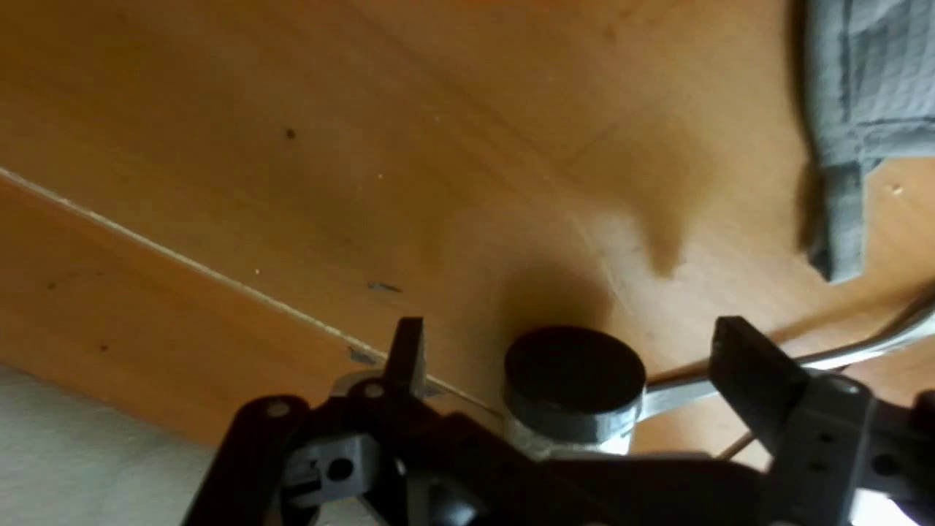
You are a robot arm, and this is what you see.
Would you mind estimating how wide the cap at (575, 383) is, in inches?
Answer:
1.6 inches
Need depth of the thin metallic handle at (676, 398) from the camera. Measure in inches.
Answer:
7.8 inches
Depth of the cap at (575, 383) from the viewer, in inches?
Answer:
6.5 inches
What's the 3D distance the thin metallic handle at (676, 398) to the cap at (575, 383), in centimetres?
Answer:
5.7 centimetres
